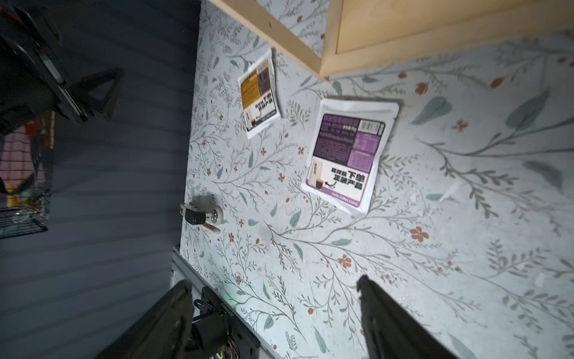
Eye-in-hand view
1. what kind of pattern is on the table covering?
floral
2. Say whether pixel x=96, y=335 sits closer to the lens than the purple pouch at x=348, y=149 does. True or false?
False
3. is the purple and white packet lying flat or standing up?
it's lying flat.
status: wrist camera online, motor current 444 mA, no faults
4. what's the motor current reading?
444 mA
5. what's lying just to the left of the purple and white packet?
a smaller orange and white packet
